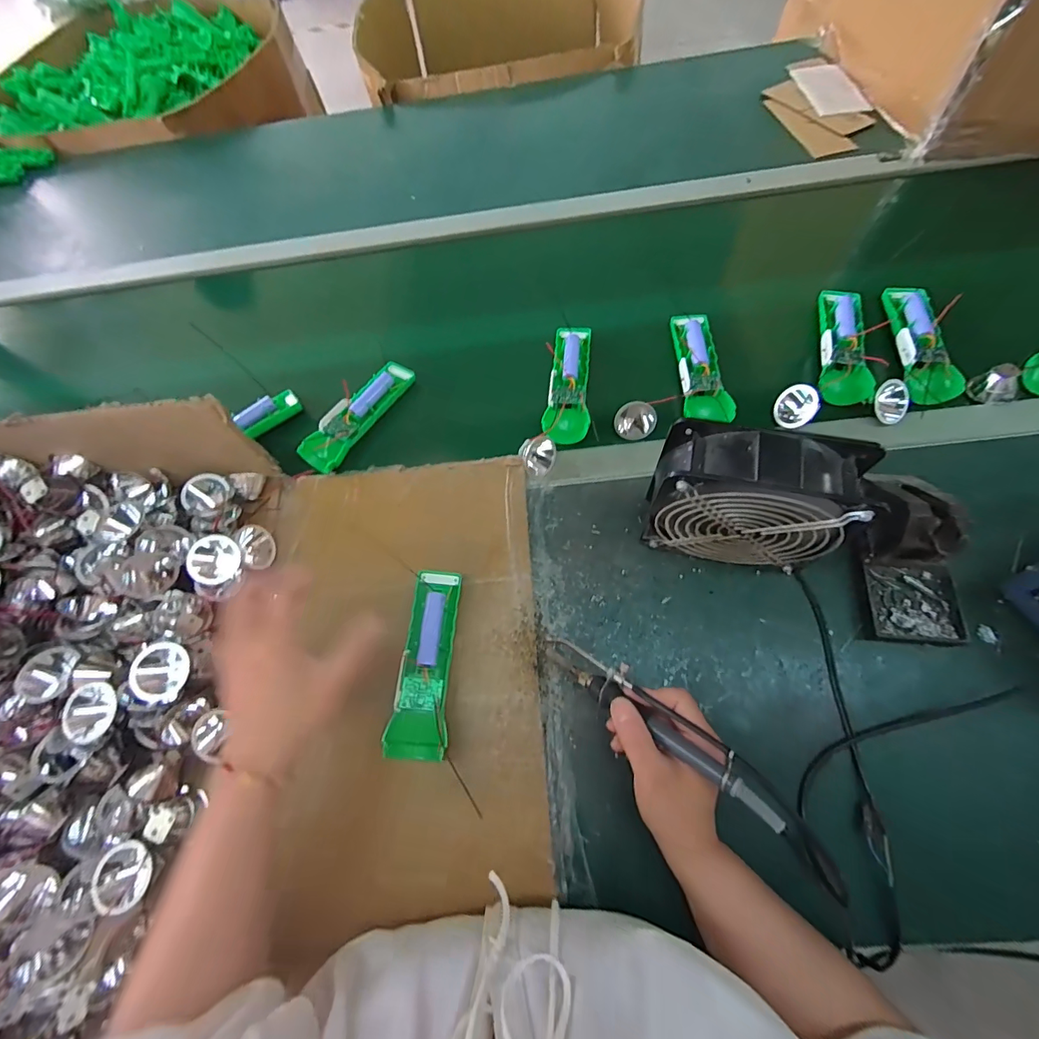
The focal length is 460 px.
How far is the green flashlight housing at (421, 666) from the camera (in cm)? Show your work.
Edge pixels: (429, 571), (412, 761)
Real size ≈ 17.5 cm
Size in pixels = √((429 − 412)² + (761 − 571)²) = 191 px
Depth = focal length × real size ÷ size in pixels = 460 × 17.5 ÷ 191 = 42.1 cm
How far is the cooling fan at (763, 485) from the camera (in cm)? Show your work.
Edge pixels: (650, 487), (874, 513)
Real size ≈ 20.0 cm
Size in pixels = √((874 − 650)² + (513 − 487)²) = 226 px
Depth = focal length × real size ÷ size in pixels = 460 × 20.0 ÷ 226 = 40.7 cm
